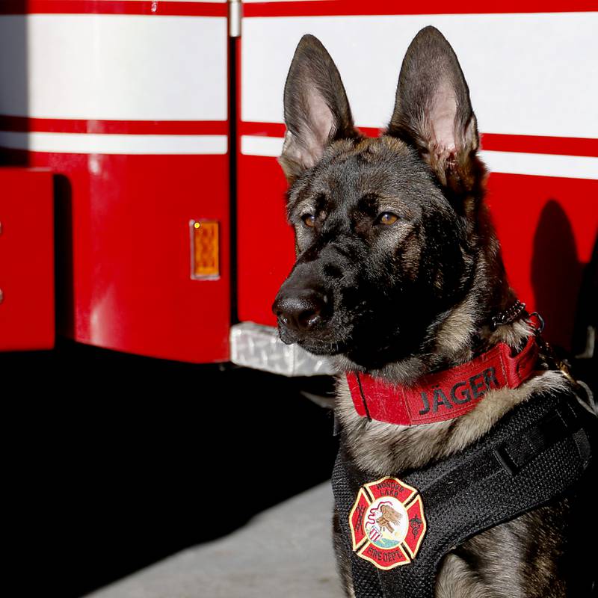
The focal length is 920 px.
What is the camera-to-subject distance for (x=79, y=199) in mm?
3600

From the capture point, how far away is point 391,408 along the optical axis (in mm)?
2467

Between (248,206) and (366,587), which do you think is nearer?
(366,587)

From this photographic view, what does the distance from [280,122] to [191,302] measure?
80 cm

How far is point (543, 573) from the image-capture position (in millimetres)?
2199

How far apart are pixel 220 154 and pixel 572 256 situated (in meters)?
1.43

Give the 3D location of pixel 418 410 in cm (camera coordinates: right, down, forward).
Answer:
(31, 29, 242)

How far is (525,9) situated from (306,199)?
3.20 ft

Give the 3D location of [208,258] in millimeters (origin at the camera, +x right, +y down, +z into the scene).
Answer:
(-364, -163, 3707)

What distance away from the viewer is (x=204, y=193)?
364cm

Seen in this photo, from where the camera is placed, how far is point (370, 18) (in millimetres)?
3248

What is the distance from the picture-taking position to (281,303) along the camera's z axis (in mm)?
2252

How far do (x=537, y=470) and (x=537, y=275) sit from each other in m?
1.06

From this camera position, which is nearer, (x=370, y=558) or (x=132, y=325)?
(x=370, y=558)

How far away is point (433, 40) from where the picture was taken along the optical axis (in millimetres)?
2299

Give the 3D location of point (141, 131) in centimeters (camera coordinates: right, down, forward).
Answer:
(-60, -64, 354)

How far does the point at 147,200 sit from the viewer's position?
359cm

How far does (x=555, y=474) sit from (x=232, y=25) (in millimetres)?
2169

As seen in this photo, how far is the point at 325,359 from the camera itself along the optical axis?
272 cm

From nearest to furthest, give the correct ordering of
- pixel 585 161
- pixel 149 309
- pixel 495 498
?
1. pixel 495 498
2. pixel 585 161
3. pixel 149 309

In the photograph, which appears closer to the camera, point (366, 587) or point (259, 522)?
point (366, 587)

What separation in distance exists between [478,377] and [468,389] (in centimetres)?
4

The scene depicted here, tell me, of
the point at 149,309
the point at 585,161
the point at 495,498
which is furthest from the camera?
the point at 149,309
